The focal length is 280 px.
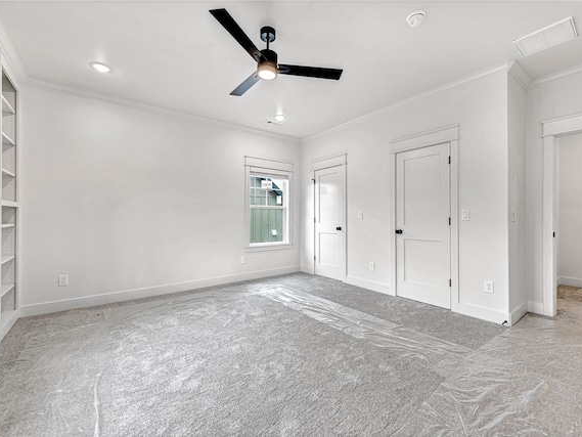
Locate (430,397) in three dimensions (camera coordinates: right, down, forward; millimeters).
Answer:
(872, 1117, 1701)

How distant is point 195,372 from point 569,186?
596 cm

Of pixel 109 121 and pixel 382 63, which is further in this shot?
pixel 109 121

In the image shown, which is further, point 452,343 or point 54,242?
point 54,242

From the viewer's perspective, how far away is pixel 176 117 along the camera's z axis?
4145 mm

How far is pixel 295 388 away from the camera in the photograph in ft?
5.98

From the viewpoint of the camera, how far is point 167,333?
8.91ft

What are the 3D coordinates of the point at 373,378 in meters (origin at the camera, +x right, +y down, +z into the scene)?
(0.58, 1.12, 1.92)

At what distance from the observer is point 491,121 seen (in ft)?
9.49

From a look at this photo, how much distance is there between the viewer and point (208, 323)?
293 centimetres

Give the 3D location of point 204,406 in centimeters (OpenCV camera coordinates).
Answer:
(-52, 112, 167)

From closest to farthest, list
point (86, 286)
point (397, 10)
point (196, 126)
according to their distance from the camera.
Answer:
point (397, 10)
point (86, 286)
point (196, 126)

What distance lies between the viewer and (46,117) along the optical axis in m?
3.29

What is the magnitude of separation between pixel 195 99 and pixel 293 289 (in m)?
3.00

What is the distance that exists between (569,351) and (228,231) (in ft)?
13.8

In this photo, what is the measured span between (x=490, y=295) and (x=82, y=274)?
4.76 meters

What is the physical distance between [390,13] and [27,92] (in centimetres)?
388

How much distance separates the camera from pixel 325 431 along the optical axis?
1454 millimetres

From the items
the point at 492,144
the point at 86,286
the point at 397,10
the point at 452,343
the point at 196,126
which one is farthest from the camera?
the point at 196,126

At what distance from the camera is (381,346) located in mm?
2379

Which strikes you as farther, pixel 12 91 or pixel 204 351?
pixel 12 91

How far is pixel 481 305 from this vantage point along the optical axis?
297cm

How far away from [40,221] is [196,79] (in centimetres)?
244
